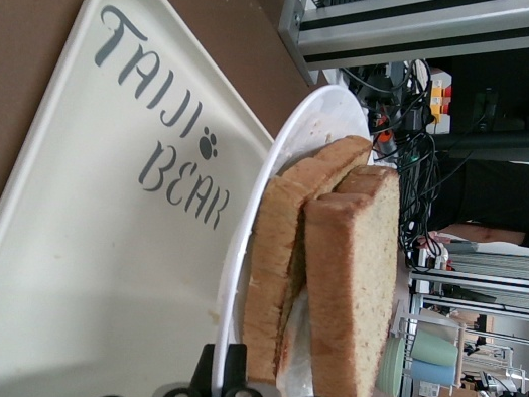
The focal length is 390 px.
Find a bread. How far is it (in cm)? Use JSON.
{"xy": [278, 274], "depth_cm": 14.9}
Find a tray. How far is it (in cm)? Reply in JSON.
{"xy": [88, 302], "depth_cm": 17.3}
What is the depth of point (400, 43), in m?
0.321
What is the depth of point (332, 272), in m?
0.142
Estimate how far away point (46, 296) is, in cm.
15.5
